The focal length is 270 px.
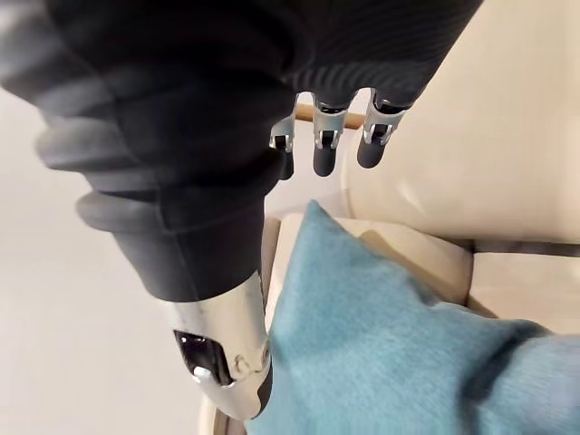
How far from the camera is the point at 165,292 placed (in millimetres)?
67

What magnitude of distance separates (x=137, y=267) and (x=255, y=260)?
29mm

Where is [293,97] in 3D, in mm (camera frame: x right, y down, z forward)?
(2, -30, 63)

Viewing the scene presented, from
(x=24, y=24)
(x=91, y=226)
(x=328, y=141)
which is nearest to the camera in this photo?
(x=24, y=24)

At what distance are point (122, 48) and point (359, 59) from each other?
53 mm

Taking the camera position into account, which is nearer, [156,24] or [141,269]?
[156,24]

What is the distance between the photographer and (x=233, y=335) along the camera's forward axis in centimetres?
7.4

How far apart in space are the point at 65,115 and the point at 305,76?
5.1 centimetres

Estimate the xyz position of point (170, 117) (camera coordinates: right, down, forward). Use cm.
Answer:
(-1.9, -1.9, 4.6)

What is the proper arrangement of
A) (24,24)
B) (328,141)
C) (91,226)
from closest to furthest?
(24,24) < (91,226) < (328,141)

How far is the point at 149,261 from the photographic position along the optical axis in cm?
6.2

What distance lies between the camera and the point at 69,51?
0.126 ft

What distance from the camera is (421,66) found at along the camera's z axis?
76mm

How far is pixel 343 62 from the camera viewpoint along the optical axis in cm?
6.6

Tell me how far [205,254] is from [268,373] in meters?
0.051

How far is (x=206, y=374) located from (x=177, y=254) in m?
0.039

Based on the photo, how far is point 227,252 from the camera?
65 millimetres

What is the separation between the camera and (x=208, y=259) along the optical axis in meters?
0.063

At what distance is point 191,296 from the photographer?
6.7 cm

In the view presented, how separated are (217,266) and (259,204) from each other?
0.018 meters

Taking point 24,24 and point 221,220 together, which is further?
point 221,220

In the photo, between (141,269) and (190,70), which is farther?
(141,269)

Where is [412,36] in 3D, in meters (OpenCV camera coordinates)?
(0.030, -0.045, 0.063)
